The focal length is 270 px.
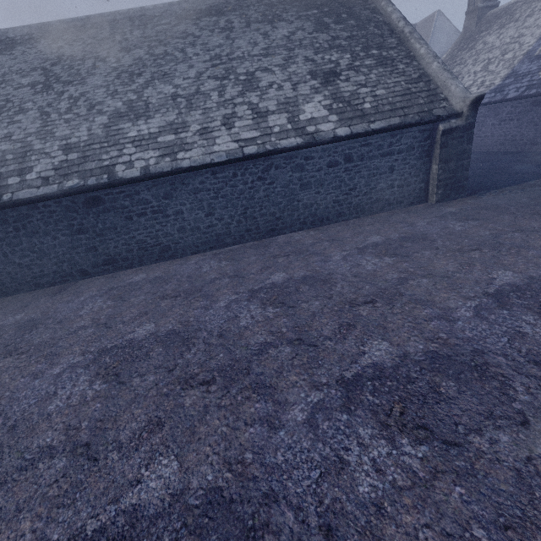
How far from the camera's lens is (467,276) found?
5.50 metres

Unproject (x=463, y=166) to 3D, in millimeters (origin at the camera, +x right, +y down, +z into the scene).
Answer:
(6839, -3667, 9578)

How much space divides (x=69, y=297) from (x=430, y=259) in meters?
10.0

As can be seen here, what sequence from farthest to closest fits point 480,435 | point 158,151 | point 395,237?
point 158,151 > point 395,237 > point 480,435

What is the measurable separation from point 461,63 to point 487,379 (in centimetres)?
2782

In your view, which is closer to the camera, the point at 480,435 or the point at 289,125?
the point at 480,435

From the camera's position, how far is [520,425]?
2.89 meters

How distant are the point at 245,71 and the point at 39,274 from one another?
33.1ft

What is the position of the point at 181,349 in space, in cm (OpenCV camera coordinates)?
(-166, 147, 503)

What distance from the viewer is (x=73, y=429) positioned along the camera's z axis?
3.85m

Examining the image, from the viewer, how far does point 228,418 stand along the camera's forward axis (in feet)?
11.7

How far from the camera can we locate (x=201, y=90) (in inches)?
376

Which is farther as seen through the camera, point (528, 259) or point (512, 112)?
point (512, 112)

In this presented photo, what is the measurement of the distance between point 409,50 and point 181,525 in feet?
47.5

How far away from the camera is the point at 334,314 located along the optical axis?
5.18 m

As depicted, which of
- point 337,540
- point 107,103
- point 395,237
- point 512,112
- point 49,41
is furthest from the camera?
point 512,112

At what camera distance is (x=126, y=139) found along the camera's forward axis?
8.77 m

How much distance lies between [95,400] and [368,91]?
11529 mm

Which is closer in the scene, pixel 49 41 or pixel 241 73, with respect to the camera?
pixel 241 73

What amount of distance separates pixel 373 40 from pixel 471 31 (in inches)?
809

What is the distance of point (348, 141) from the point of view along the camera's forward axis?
897 centimetres

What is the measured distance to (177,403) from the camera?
12.9 feet

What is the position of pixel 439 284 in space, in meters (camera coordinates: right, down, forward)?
(3.40, 0.28, 5.43)
